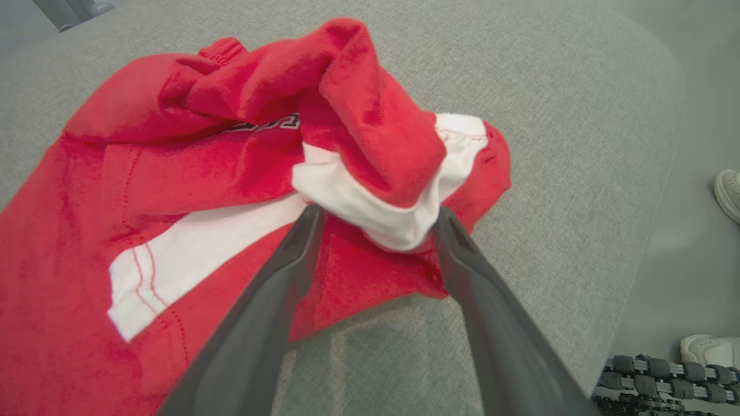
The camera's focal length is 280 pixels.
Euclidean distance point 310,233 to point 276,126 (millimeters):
54
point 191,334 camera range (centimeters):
9.9
